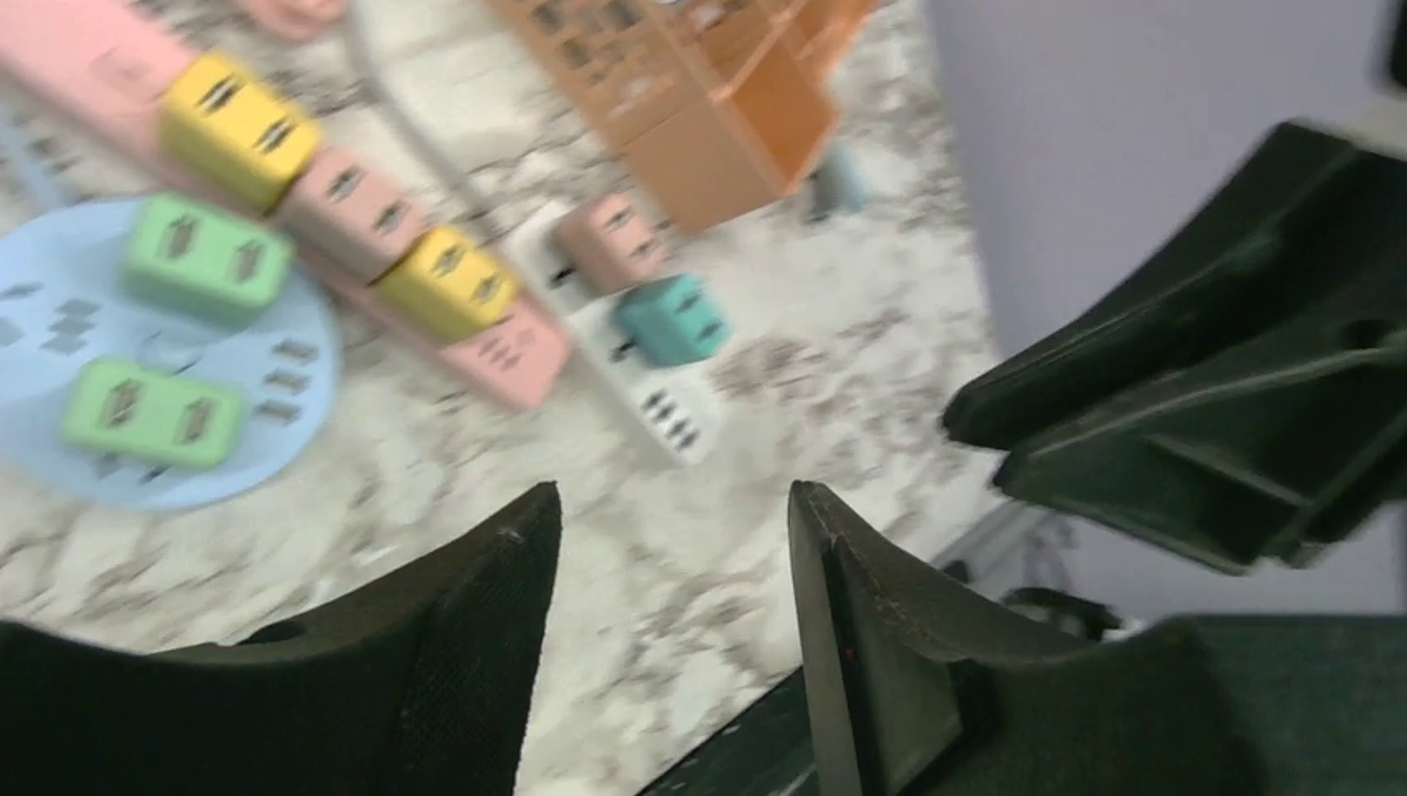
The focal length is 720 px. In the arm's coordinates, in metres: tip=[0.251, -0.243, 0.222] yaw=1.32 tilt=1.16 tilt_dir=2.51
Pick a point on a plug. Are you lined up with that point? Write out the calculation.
Plug: at (349, 211)
Spot straight below the gripper: (362, 503)
Gap right in the image ≈ -0.032 m
Gap up in the image ≈ 0.099 m
Image right, in the arm's axes = (cos(yaw), sin(yaw)) = (cos(1.32), sin(1.32)) = (0.248, 0.969)
Image up, in the arm's axes = (-sin(yaw), cos(yaw)) = (-0.969, 0.248)
Move = gap right · image right + gap up · image up = -0.032 · (0.248, 0.969) + 0.099 · (-0.969, 0.248) = (-0.104, -0.006) m
Goal = tip + move = (0.251, -0.243) + (-0.104, -0.006) = (0.147, -0.249) m
Distance to move = √((-0.104)² + (-0.006)²) = 0.104 m
Lined up (within 0.02 m)? 0.104 ≥ 0.02, so no
